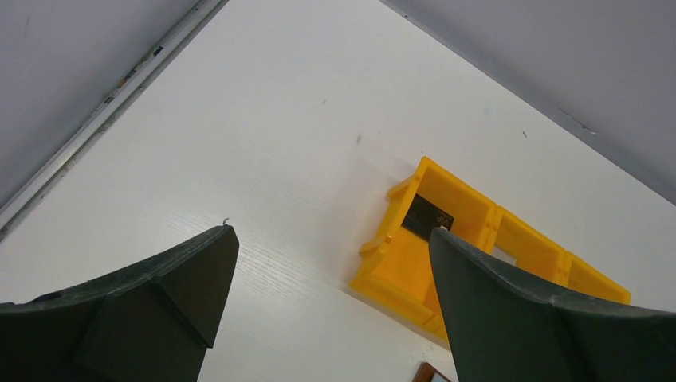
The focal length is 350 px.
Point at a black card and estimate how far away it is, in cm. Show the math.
Pixel: (426, 216)
Edges: (417, 235), (436, 206)
Apparent size = sqrt((436 - 417)^2 + (235 - 206)^2) = 35 px
Real size ≈ 5.1 cm
Depth = focal length * real size / apparent size = 350 * 5.1 / 35 = 51.0 cm
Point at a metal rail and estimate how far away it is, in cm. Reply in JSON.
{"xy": [104, 107], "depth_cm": 40.9}
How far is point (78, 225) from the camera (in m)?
0.36
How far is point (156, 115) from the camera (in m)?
0.42
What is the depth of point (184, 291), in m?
0.10
